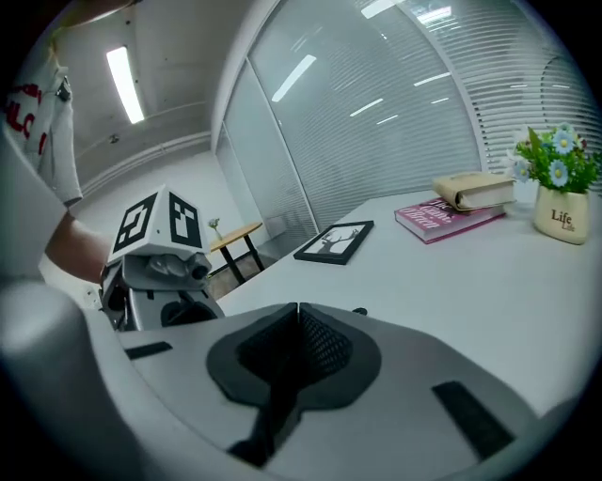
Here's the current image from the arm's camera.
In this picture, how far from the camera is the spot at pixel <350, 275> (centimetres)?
It's 23.2 cm away.
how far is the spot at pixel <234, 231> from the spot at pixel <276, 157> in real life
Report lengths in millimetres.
It comes to 1380 mm.
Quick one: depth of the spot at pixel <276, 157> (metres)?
1.182 m, roughly.
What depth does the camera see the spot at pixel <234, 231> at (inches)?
82.6 in from the camera.
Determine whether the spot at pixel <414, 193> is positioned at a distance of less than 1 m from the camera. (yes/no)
Yes
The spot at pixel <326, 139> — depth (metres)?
Close to 0.751 m.
